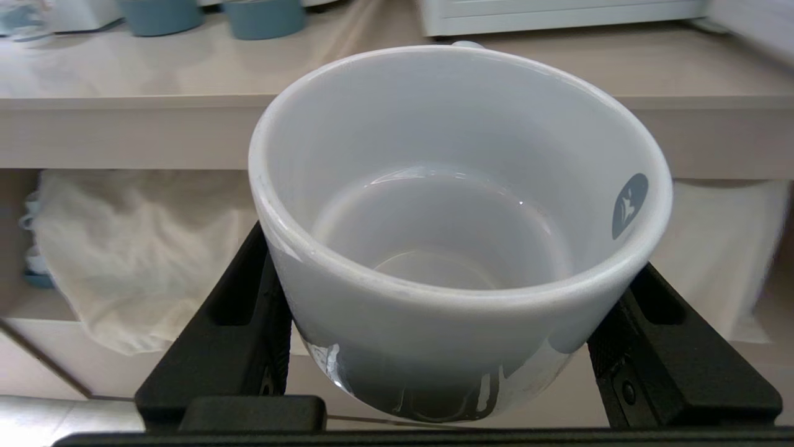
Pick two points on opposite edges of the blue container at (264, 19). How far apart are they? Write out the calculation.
Actual size ≈ 10.6 cm
Edge pixels: (229, 19), (304, 19)
Size in the image = 304 − 229 = 75 px
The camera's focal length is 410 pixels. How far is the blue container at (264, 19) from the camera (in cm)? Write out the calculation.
Distance from the camera = focal length × actual size / size in the image = 410 × 10.6 / 75 = 57.9 cm
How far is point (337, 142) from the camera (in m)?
0.12
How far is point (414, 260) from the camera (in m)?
0.14
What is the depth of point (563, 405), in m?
0.76
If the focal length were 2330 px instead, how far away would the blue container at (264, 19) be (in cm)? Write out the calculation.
Distance from the camera = focal length × actual size / size in the image = 2330 × 10.6 / 75 = 329.3 cm
